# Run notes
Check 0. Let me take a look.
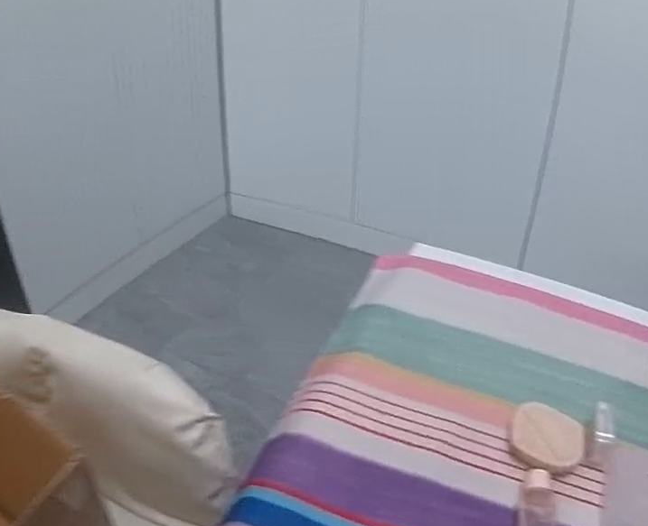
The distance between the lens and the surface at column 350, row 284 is 1.42 m.
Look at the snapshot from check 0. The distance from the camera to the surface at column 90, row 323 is 1.28 m.
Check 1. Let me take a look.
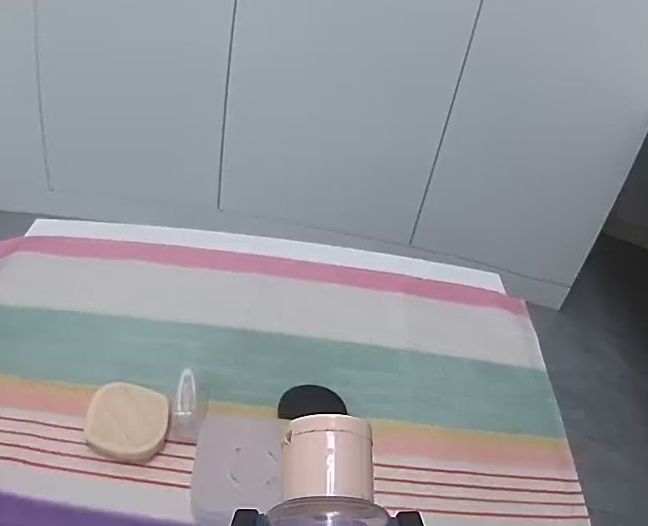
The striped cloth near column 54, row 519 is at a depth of 0.31 m.
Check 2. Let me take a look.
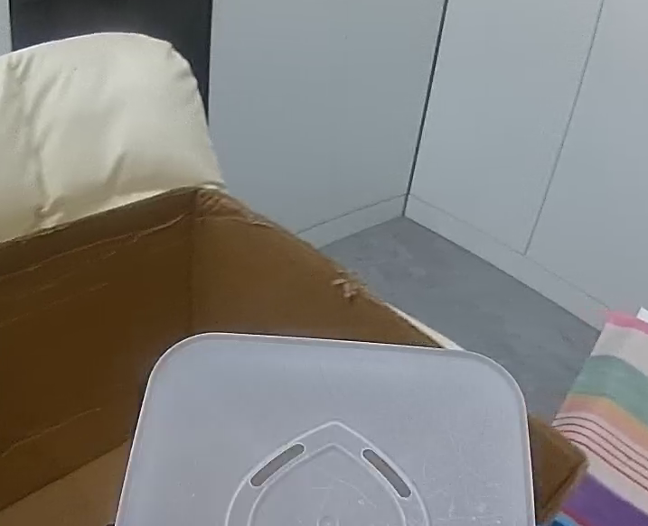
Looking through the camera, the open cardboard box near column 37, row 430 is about 0.36 m away.
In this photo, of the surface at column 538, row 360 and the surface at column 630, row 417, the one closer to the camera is the surface at column 630, row 417.
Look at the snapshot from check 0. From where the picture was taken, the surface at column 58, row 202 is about 1.15 m away.
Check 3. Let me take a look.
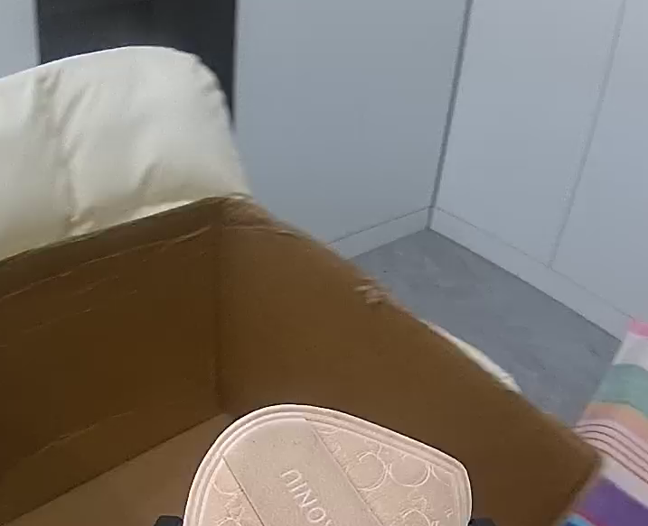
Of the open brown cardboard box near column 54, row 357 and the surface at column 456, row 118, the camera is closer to the open brown cardboard box near column 54, row 357.
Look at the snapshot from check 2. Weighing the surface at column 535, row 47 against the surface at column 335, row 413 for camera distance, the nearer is the surface at column 335, row 413.
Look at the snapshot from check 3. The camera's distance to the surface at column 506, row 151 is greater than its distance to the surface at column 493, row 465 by 1.22 m.
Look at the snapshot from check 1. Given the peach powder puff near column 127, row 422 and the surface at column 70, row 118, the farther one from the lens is the surface at column 70, row 118.
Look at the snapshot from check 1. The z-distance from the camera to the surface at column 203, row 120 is 1.20 m.
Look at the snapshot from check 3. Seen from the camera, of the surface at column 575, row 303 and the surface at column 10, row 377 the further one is the surface at column 575, row 303.
